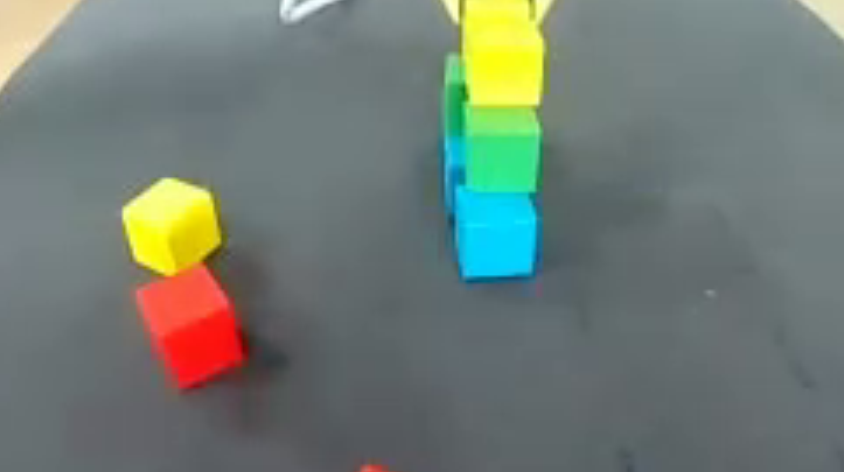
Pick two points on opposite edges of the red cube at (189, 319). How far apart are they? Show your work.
Physical size ≈ 3.9 cm
Edge pixels: (170, 276), (214, 372)
Apparent size = √((214 − 170)² + (372 − 276)²) = 106 px
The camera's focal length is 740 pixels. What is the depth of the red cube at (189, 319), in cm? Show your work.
Depth = focal length × physical size / apparent size = 740 × 3.9 / 106 = 27.2 cm
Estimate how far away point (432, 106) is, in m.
0.43
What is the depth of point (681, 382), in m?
0.27
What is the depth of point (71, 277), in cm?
31.4
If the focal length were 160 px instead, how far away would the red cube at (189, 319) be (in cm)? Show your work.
Depth = focal length × physical size / apparent size = 160 × 3.9 / 106 = 5.9 cm
